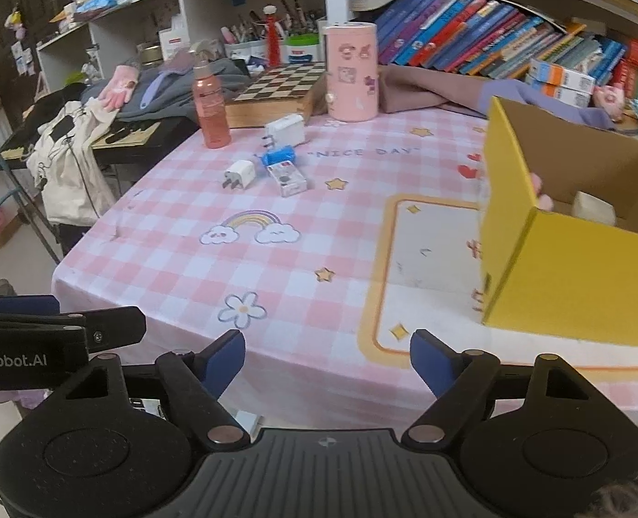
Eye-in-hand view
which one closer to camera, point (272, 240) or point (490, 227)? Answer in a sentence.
Point (490, 227) is closer.
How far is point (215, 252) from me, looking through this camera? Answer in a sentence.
It's 33.0 centimeters away.
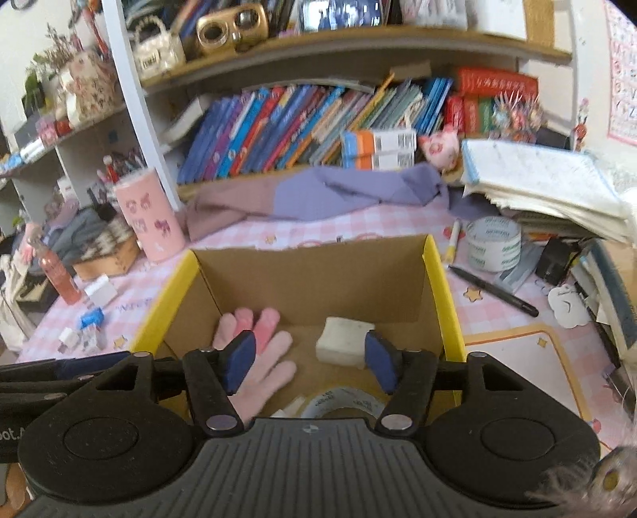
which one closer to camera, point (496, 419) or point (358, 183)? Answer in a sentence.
Point (496, 419) is closer.
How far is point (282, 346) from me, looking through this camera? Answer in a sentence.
It's 30.9 centimeters away.
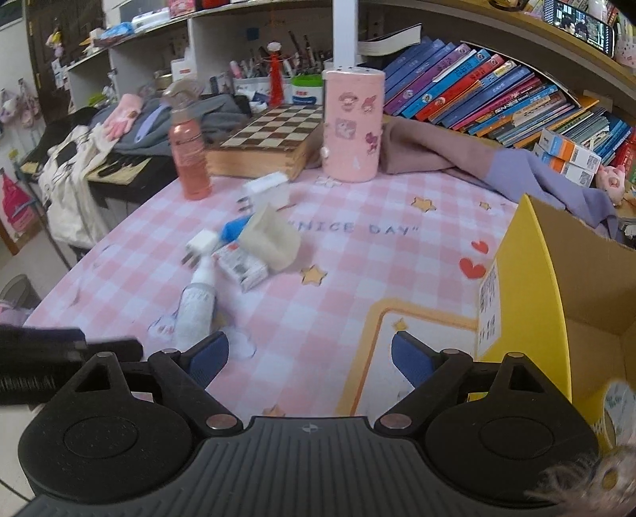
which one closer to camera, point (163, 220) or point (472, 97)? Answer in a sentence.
Point (163, 220) is closer.
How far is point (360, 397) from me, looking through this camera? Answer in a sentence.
It's 20.2 centimeters away.
